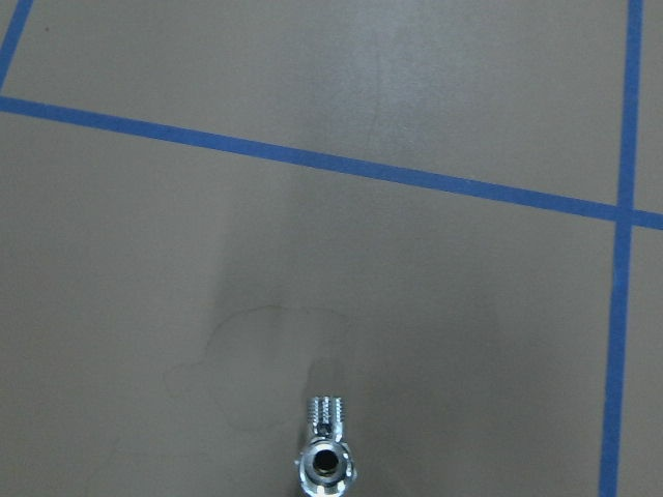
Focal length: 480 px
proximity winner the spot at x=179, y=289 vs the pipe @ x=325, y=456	The pipe @ x=325, y=456.
